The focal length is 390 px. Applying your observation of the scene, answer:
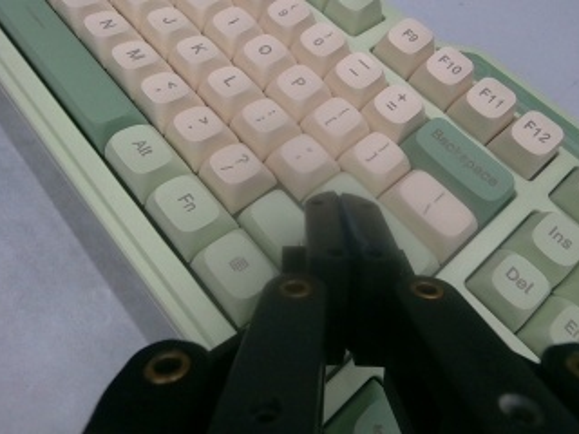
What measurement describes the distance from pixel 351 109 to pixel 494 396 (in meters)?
0.101

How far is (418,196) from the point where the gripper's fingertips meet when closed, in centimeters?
2.9

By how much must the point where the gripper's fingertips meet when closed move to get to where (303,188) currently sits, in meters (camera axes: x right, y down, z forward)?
(-0.009, -0.015, 0.006)

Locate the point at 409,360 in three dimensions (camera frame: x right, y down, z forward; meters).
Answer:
(0.020, 0.024, 0.065)

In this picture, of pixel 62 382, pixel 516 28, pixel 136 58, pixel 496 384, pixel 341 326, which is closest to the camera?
pixel 496 384

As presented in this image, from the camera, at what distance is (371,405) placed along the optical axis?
0.085 meters

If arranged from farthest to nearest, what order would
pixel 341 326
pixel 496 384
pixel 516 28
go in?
pixel 516 28, pixel 341 326, pixel 496 384

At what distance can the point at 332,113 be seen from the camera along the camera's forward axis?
0.426 ft

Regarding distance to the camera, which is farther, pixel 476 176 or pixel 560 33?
pixel 560 33

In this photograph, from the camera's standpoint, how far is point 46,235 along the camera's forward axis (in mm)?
132

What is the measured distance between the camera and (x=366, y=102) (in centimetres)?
13.5

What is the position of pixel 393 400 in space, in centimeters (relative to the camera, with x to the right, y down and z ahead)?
(1.9, 3.4, 7.2)

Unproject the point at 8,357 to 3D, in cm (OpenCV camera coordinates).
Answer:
(-7.9, 4.0, 11.4)

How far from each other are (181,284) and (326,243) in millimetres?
47

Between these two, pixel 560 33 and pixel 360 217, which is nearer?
pixel 360 217

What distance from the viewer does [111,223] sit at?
0.115 m

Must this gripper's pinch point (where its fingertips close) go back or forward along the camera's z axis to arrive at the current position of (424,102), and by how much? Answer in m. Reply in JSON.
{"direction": "forward", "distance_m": 0.028}

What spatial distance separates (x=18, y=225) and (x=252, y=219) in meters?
0.082

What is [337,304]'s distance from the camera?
0.078m

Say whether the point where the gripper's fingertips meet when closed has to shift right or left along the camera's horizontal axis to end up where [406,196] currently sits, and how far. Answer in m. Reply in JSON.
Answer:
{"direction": "right", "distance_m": 0.022}

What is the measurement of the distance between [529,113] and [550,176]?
0.074ft

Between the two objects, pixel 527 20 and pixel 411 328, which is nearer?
pixel 411 328

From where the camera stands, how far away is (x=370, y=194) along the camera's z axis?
0.391ft

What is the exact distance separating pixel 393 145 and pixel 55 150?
107mm

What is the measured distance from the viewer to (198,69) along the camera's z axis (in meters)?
0.136

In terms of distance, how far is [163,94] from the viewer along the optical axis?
128 millimetres
